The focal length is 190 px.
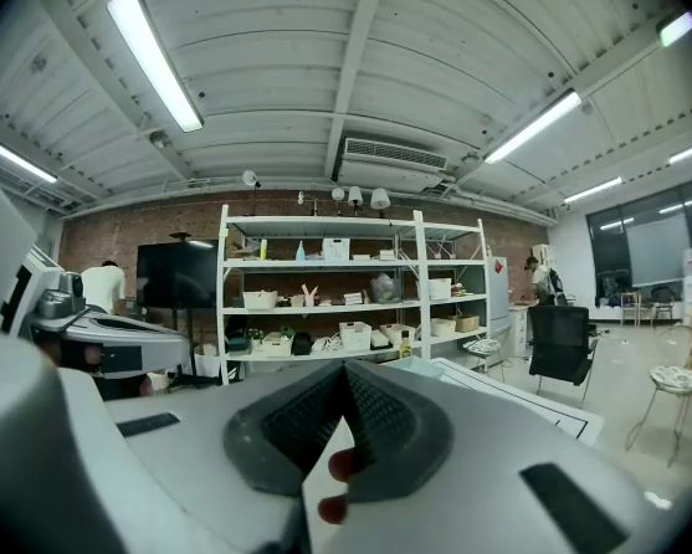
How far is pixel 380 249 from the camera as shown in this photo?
98.24 inches

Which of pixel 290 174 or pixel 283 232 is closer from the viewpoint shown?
pixel 283 232

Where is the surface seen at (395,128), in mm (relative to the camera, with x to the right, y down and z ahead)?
(566, -1663, 1725)

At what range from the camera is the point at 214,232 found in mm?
2134

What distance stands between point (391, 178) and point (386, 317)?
1840 millimetres

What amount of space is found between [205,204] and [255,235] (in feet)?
3.135

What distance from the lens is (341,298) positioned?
7.776ft

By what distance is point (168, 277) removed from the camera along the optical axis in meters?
1.675

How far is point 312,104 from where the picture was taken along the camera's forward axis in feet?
4.626

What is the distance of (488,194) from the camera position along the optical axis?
300.4cm

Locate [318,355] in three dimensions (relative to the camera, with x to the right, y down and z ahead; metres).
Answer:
(-0.245, 0.716, 1.616)

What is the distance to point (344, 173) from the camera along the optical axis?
2.121m

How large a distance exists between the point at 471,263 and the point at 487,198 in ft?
4.838

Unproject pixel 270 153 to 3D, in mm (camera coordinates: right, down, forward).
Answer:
(-978, -1597, 2041)

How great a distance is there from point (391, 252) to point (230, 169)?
254.5 cm

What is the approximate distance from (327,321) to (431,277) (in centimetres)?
159.3

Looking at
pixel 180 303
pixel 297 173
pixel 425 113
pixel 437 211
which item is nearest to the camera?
pixel 425 113

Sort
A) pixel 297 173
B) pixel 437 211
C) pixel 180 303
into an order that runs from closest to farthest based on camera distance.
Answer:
pixel 180 303 < pixel 297 173 < pixel 437 211

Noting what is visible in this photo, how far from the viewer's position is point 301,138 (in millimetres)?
1852

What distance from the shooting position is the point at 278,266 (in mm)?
1636

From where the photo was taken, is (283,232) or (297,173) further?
(297,173)

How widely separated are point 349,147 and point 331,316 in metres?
1.970
